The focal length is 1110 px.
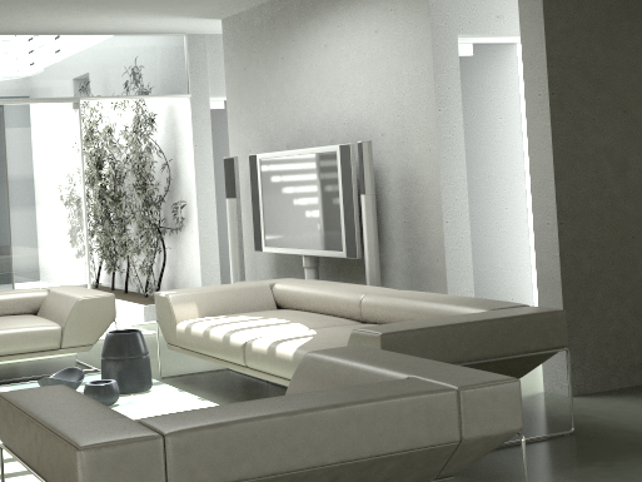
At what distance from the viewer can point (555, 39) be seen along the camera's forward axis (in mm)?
6081

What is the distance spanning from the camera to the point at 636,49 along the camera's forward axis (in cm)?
636

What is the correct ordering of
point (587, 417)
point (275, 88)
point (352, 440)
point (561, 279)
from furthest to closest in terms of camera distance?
point (275, 88) → point (561, 279) → point (587, 417) → point (352, 440)

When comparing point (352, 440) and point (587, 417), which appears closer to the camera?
point (352, 440)

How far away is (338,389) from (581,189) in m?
3.05

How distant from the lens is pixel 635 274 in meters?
6.37

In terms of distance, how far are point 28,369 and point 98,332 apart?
1.01 metres

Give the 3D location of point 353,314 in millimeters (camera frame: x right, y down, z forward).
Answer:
(182, 420, 6464)

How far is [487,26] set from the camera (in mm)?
7156

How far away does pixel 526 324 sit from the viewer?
17.0 ft

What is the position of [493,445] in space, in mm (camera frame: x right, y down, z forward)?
(545, 647, 3662)

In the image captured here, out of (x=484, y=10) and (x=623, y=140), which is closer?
(x=623, y=140)

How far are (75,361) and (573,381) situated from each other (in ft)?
12.4

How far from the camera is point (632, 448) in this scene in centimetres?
502

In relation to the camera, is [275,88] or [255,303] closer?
[255,303]

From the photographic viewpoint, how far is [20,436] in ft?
11.6

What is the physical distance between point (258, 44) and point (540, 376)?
12.4 ft

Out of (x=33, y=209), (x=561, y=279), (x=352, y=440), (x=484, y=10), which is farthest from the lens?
(x=33, y=209)

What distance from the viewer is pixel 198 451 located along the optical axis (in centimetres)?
312

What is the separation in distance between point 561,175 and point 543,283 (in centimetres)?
60

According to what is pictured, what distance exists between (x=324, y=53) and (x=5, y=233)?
3.42m

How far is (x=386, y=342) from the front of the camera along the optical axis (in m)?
4.83

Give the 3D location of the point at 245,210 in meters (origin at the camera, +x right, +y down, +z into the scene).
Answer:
(-0.65, -0.26, 9.54)
